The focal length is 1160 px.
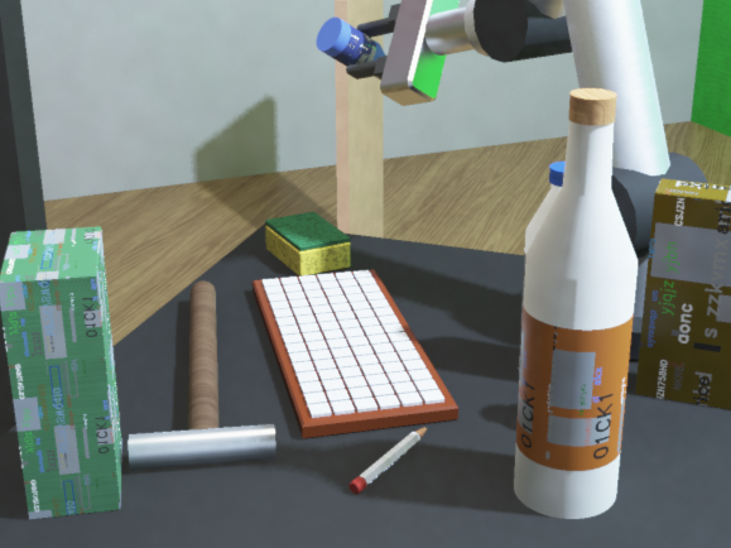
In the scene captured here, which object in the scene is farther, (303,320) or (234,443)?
(303,320)

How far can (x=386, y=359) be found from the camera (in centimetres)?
102.2

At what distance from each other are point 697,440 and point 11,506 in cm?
52.9

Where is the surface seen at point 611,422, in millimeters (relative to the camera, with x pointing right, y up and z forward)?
(172, -104, 805)

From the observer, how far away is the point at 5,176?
214.2 centimetres

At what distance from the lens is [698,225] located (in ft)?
3.02

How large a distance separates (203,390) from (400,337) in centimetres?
20.0

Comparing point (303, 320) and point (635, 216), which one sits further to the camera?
point (303, 320)

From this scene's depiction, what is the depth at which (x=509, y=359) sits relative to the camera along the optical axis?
105.7 centimetres

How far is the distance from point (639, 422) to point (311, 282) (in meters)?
0.38

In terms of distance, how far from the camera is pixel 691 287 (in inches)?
37.01

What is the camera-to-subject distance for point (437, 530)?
2.674ft

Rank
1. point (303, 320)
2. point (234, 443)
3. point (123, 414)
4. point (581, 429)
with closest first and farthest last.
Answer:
point (581, 429), point (234, 443), point (123, 414), point (303, 320)

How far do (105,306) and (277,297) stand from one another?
0.32m

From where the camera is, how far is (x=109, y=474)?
82.9cm

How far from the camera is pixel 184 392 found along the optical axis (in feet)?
3.29

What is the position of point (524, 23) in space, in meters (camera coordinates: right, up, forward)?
(0.157, 0.248, 1.137)
